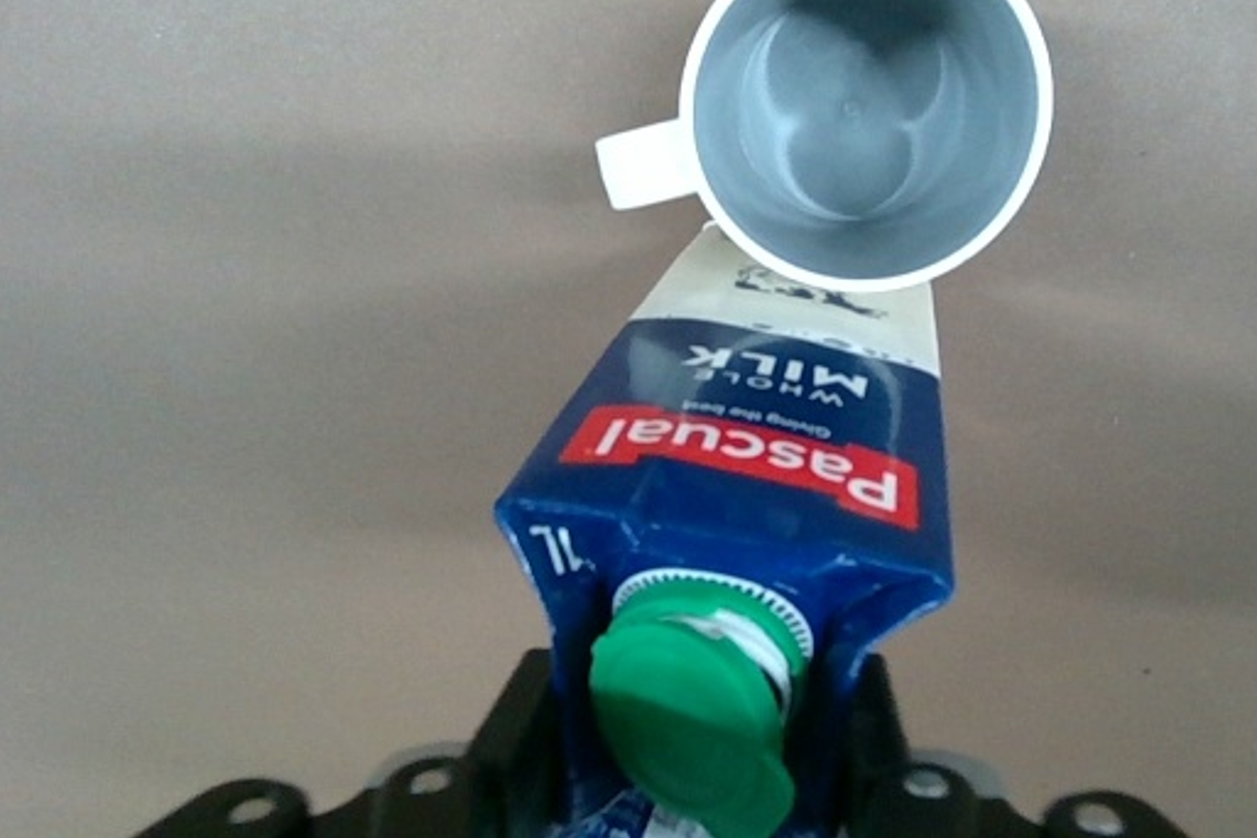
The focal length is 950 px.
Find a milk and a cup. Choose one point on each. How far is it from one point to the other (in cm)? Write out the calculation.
Milk: pixel (743, 454), depth ~ 15.5 cm
Cup: pixel (863, 101), depth ~ 30.1 cm
Difference in the image plane ~ 10.6 cm
Depth difference = 30.1 - 15.5 = 14.6 cm
Straight-line distance = sqrt(difference in the image plane**2 + depth difference**2) = sqrt(10.6**2 + 14.6**2) = 18.0 cm
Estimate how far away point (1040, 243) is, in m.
0.31
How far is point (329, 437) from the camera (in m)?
0.35
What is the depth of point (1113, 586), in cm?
34.2
